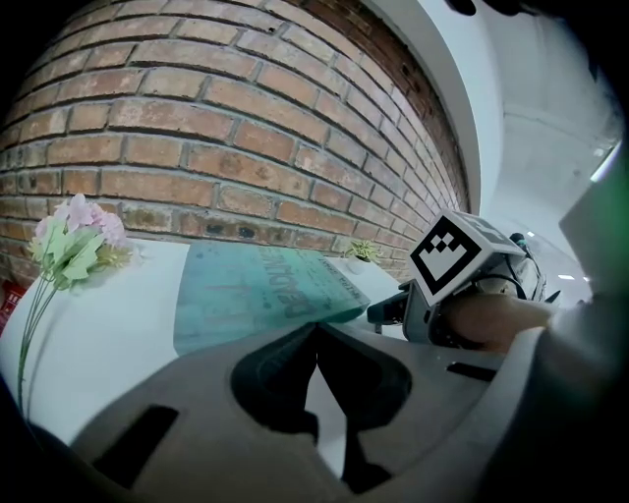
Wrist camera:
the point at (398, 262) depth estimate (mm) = 714
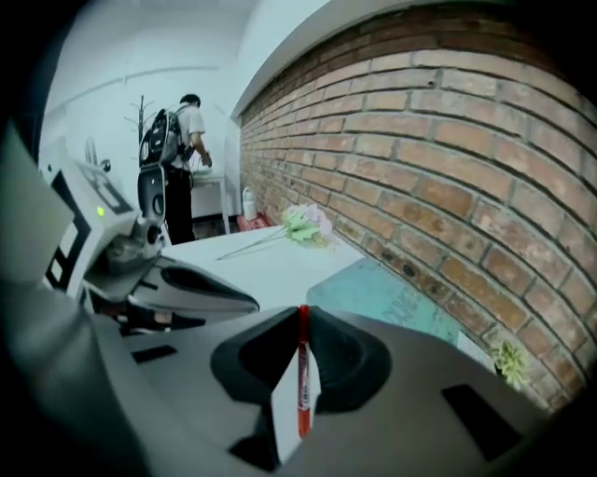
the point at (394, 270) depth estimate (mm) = 307
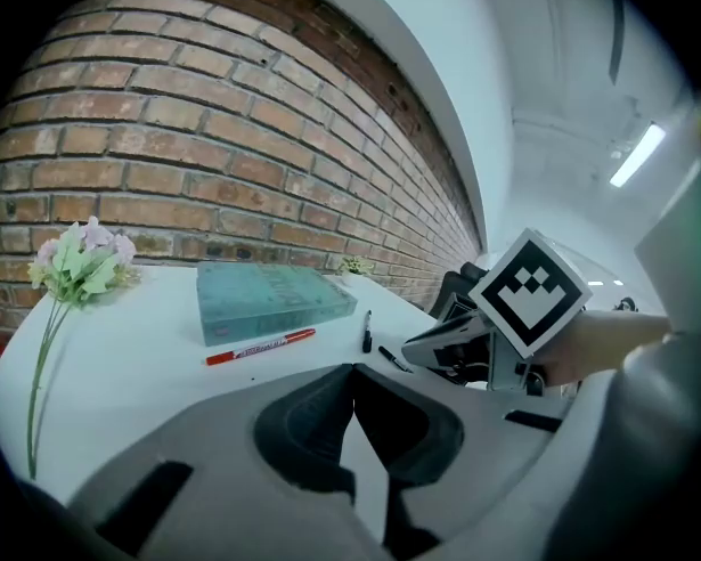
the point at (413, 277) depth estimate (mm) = 995
